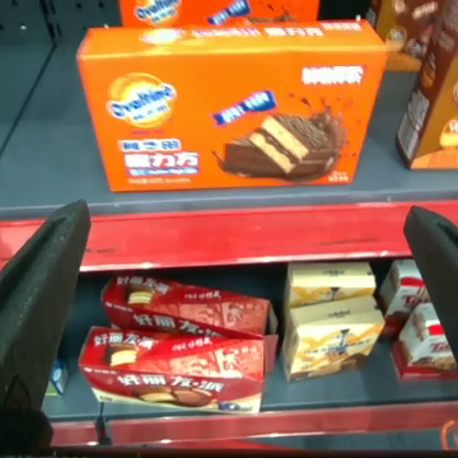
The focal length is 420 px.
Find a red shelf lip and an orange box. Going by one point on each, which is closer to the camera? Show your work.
Red shelf lip: at (351, 230), depth ≈ 29.4 cm
Orange box: at (232, 107), depth ≈ 24.7 cm
Comparison: 24.7 < 29.4
Closer: orange box
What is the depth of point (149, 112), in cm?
24.7
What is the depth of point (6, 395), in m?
0.072
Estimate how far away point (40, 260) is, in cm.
9.4
